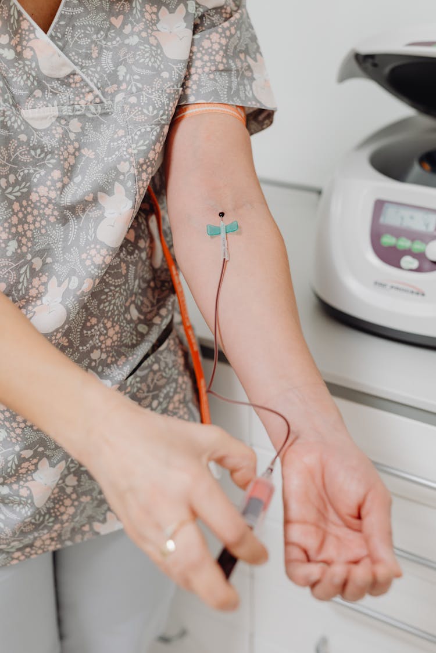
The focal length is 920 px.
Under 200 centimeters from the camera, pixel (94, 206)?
Yes
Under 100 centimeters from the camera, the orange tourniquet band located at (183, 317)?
Yes
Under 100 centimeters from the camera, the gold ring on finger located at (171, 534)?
Yes
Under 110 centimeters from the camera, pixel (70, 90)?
Yes
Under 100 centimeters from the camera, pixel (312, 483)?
Yes
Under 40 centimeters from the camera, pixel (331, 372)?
No
